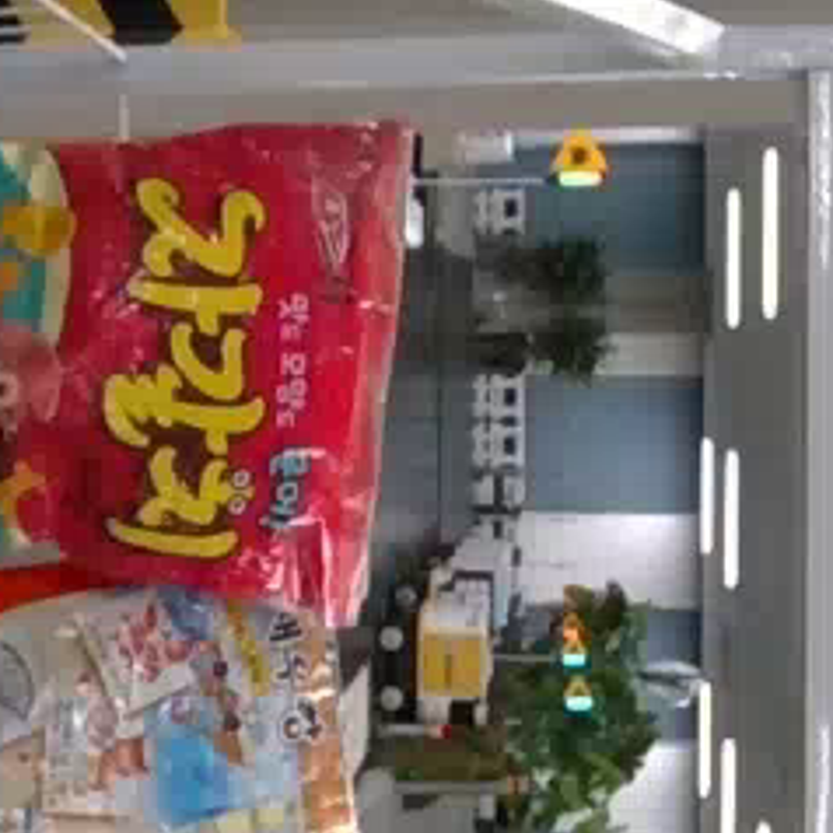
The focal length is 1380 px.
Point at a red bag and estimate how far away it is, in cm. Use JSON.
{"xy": [54, 344], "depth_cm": 42.0}
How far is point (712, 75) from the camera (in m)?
0.48
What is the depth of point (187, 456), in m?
0.43
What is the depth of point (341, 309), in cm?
45.9
